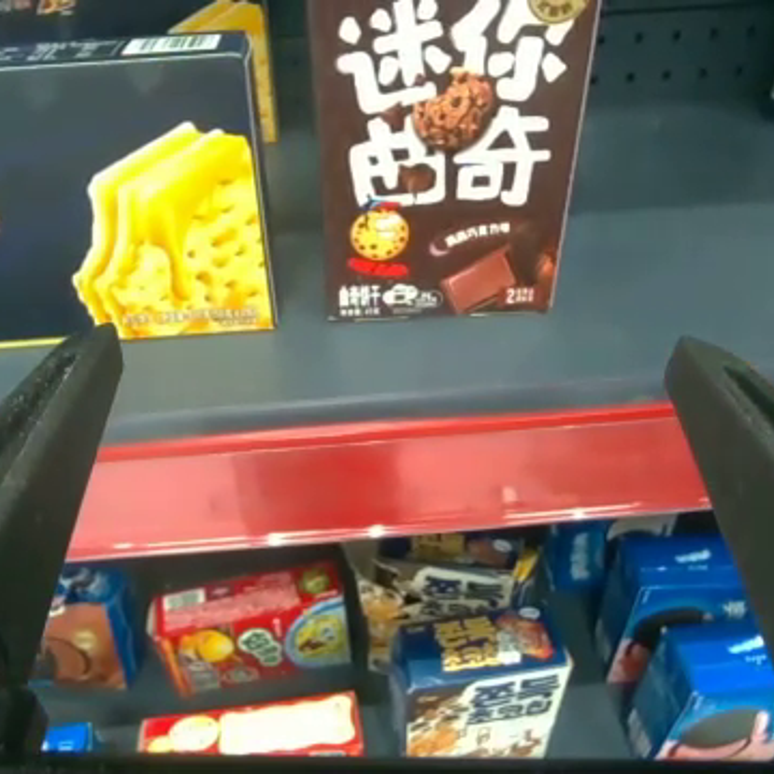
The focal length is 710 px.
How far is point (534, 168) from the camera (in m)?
0.245
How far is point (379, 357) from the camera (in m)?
0.265
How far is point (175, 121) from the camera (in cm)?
22.5
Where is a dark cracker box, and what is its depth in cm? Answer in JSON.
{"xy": [450, 76], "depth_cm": 22.4}
